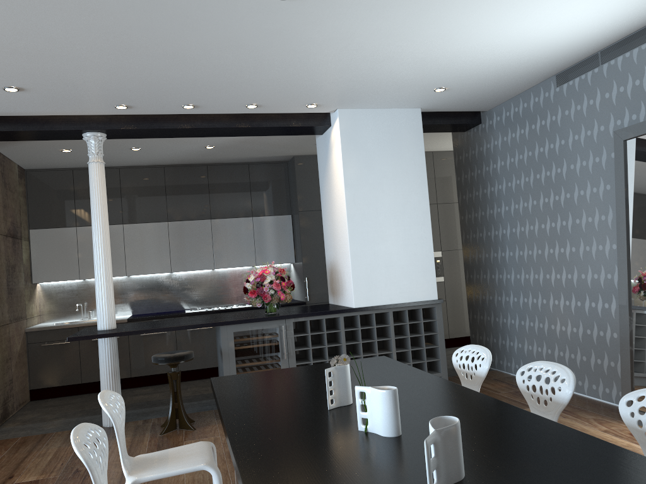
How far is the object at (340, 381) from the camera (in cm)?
264.2
